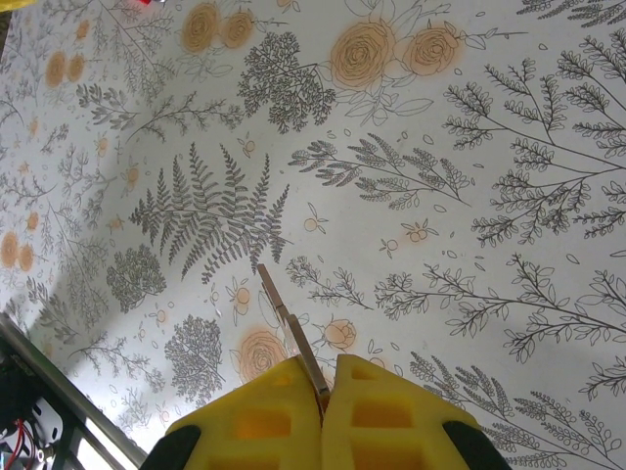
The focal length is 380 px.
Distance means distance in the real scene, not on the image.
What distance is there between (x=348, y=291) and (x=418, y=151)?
8.4cm

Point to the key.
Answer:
(290, 328)

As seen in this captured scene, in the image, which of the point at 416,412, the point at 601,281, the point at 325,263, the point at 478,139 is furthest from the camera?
the point at 325,263

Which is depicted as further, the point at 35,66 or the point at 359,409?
the point at 35,66

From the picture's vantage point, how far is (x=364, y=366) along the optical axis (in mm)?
85

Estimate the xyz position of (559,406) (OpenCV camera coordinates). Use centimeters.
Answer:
(10.4, 7.3, 16.1)

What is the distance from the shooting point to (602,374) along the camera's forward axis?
155 millimetres

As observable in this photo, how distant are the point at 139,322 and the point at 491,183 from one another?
0.269 m

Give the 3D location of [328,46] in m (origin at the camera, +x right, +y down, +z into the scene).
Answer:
(0.008, -0.116, 0.235)

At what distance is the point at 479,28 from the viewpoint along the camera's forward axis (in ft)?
0.625

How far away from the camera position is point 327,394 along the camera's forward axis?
74mm

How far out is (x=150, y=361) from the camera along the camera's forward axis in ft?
0.950

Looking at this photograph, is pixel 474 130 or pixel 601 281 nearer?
pixel 601 281

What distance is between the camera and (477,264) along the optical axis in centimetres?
18.2

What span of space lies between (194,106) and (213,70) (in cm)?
3.1

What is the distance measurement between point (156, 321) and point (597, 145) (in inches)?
11.55

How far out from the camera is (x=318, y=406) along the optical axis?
0.070m

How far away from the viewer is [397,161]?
8.11 inches
